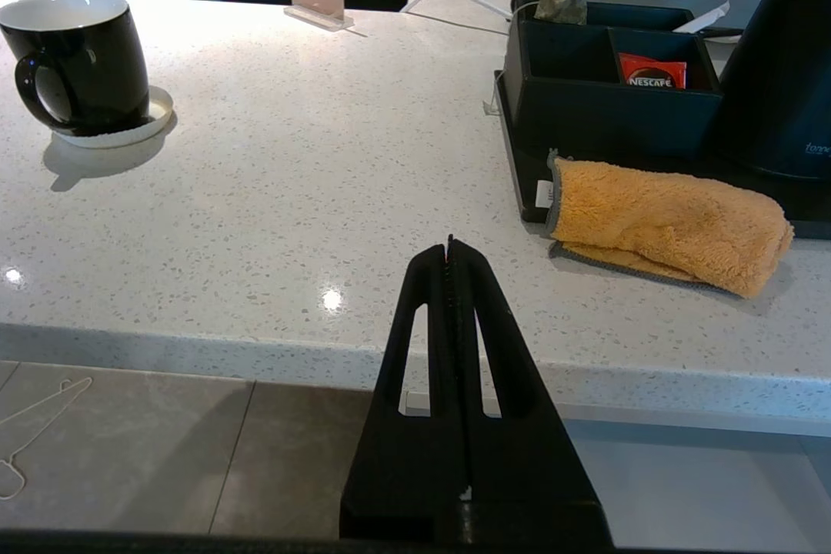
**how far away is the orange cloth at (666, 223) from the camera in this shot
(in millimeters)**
~315 millimeters

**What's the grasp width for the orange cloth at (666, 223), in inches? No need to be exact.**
~3 inches

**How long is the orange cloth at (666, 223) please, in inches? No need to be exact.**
~6 inches

